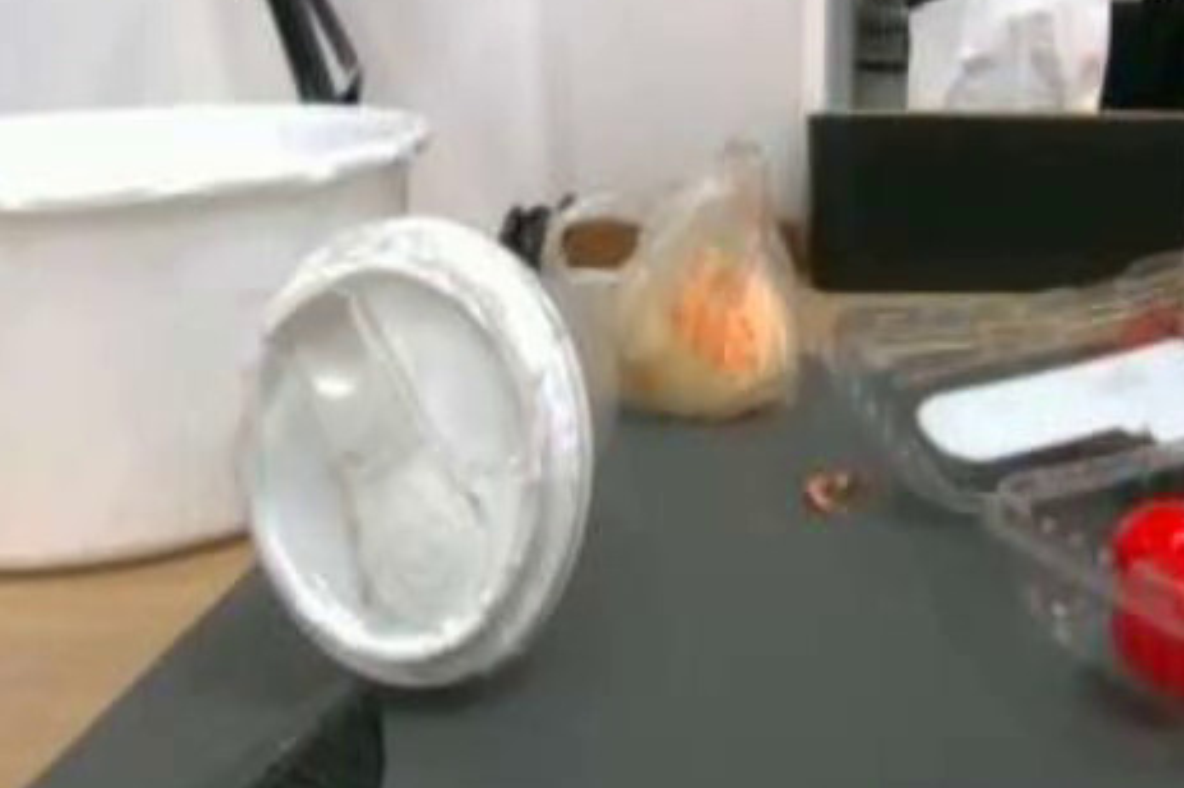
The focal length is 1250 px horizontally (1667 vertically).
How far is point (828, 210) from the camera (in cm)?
73.1
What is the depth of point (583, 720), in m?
0.316
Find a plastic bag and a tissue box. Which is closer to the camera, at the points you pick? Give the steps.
Plastic bag: pixel (705, 302), depth ≈ 50.4 cm
Tissue box: pixel (927, 200), depth ≈ 72.8 cm
Depths: 50.4 < 72.8
Answer: plastic bag
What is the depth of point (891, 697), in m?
0.324
